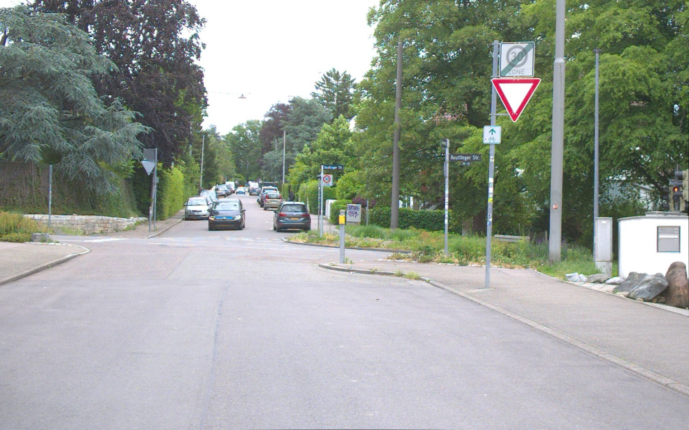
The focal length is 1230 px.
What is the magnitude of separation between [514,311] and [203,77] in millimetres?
58565

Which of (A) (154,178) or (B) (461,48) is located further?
(A) (154,178)

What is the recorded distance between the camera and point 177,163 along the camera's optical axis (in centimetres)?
7522

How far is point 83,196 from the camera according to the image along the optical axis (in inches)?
2253

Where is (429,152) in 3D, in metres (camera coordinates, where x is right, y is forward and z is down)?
(4.07, 57.68, -2.69)

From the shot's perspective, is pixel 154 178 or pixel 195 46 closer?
pixel 195 46

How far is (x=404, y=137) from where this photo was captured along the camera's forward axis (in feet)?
187

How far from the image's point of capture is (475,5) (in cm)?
5951

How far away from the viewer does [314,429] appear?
8119 millimetres

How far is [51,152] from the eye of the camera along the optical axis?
2192 inches

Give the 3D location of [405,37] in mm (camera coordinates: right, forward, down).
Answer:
(3014, 58493, -8198)

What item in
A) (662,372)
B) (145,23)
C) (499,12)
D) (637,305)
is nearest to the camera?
(662,372)

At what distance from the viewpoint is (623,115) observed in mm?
44931

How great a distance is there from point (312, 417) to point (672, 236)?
15054 millimetres

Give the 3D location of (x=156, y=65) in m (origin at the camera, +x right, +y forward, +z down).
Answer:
(-11.21, 74.40, -8.74)

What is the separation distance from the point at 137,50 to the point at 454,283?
2072 inches

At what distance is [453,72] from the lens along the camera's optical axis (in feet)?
190

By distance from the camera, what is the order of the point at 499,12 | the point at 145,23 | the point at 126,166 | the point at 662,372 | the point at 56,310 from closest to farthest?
the point at 662,372 < the point at 56,310 < the point at 499,12 < the point at 126,166 < the point at 145,23

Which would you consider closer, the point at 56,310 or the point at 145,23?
the point at 56,310

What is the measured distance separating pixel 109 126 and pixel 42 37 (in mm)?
5610

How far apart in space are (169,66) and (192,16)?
21.1 feet

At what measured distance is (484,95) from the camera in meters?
59.0

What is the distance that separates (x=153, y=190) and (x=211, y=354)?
6746 cm
